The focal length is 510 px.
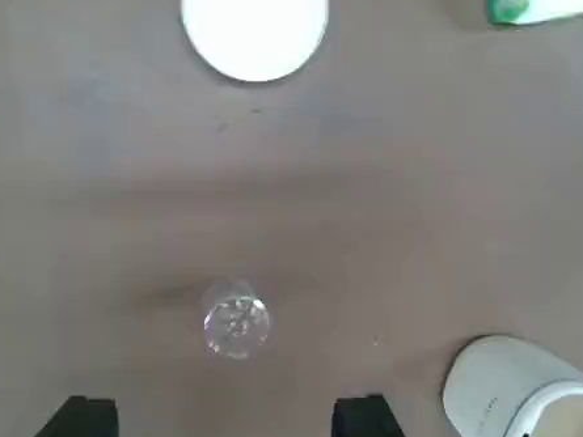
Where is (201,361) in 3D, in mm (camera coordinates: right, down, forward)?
(-96, 152, 526)

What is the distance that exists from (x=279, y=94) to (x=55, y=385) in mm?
368

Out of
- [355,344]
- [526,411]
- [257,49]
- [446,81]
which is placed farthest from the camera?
[355,344]

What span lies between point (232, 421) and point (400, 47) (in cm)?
43.1

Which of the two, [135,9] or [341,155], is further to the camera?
[341,155]

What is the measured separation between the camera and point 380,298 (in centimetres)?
56.1

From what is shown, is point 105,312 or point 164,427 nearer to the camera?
point 105,312

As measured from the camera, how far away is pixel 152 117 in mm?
467

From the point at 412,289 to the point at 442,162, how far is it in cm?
14.2

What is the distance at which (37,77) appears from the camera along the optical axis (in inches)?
17.20

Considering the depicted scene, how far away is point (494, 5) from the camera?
1.691 ft

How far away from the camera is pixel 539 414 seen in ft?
1.55

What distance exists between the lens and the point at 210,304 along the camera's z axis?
515 mm

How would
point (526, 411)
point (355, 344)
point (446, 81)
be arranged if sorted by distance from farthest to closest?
1. point (355, 344)
2. point (446, 81)
3. point (526, 411)

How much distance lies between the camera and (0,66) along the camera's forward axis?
428mm

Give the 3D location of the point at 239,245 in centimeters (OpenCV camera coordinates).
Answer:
(-5.3, 2.7, 51.1)

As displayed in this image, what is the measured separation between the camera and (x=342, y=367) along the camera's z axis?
56.8 centimetres

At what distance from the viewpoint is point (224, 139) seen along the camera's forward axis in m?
0.49

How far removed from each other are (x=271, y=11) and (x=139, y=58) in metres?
0.12

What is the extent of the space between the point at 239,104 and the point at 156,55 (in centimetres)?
8.6

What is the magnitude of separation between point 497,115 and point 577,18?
0.410ft

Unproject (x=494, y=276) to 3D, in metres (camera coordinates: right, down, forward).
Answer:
(0.231, 0.067, 0.590)

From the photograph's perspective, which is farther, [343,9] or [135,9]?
[343,9]
